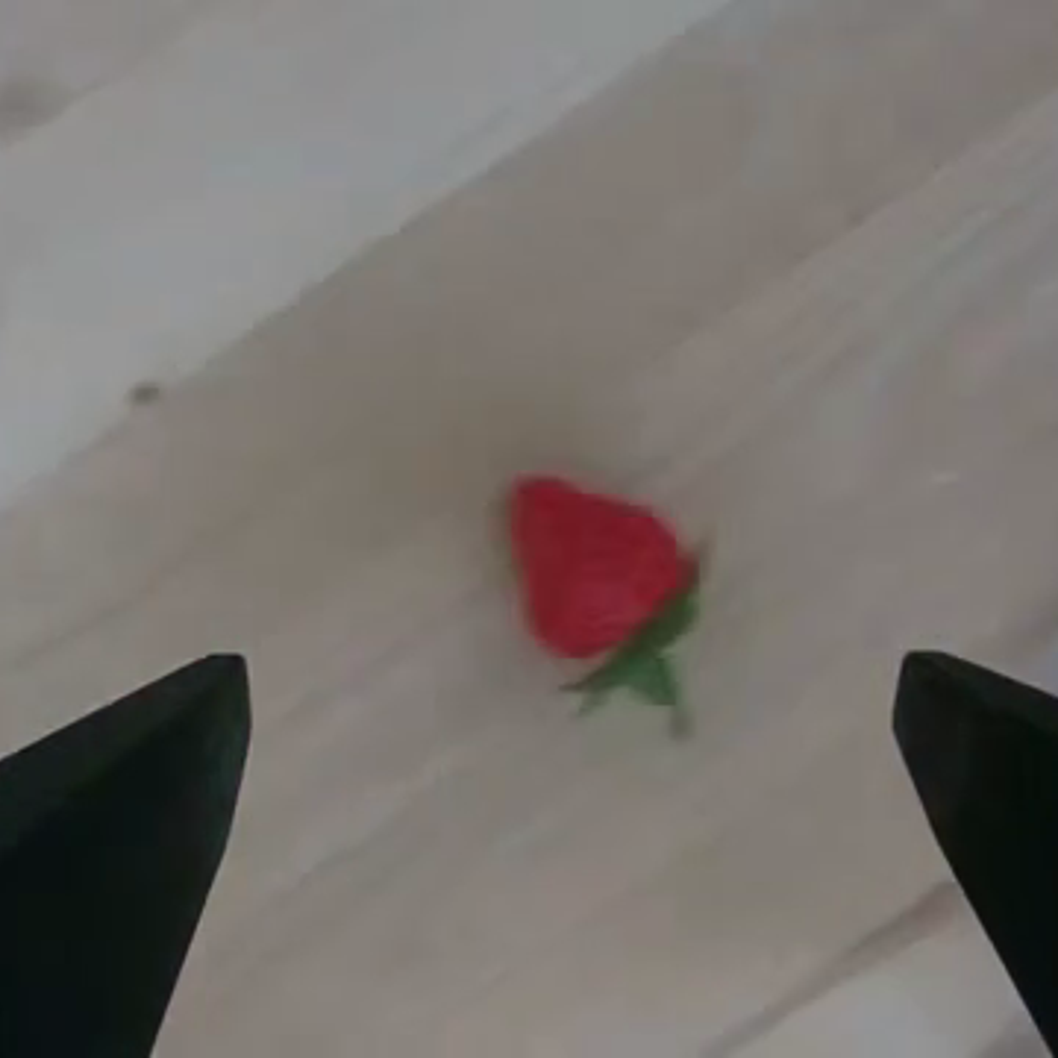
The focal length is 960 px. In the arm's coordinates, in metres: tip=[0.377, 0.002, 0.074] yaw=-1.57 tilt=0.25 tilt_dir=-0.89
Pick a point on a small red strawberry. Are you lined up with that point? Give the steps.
Small red strawberry: pixel (609, 571)
Going straight down, the gripper lands at: (467, 557)
Error right in the picture ≈ 0.021 m
Error up in the picture ≈ 0.002 m
Picture right, in the arm's axes = (cos(yaw), sin(yaw)) = (cos(-1.57), sin(-1.57)) = (0.001, -1.000)
Picture up, in the arm's axes = (-sin(yaw), cos(yaw)) = (1.000, 0.001)
Move = error right * picture right + error up * picture up = 0.021 * (0.001, -1.000) + 0.002 * (1.000, 0.001) = (0.002, -0.021) m
Target = tip + move = (0.377, 0.002) + (0.002, -0.021) = (0.379, -0.019) m
Length of the move = sqrt(0.002^2 + (-0.021)^2) = 0.021 m
Lined up (within 0.02 m)? 0.021 >= 0.02, so no
